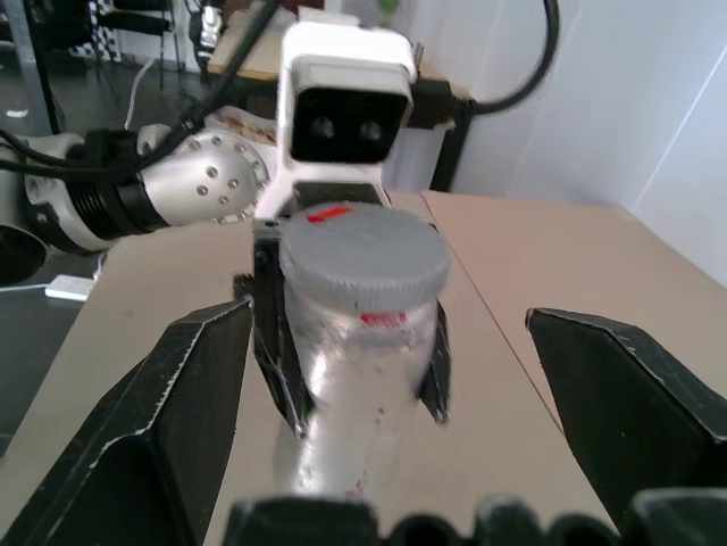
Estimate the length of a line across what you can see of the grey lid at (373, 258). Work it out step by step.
Actual size ≈ 4.4 cm
Edge pixels: (281, 237), (445, 276)
Size in pixels = √((445 - 281)² + (276 - 237)²) = 169 px
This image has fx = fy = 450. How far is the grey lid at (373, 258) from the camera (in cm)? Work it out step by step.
Depth = focal length · actual size / size in pixels = 450 · 4.4 / 169 = 11.7 cm
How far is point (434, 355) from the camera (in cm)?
13.2
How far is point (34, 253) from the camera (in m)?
0.251
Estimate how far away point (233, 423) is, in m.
0.087
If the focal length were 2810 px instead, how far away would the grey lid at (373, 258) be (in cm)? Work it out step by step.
Depth = focal length · actual size / size in pixels = 2810 · 4.4 / 169 = 73.2 cm
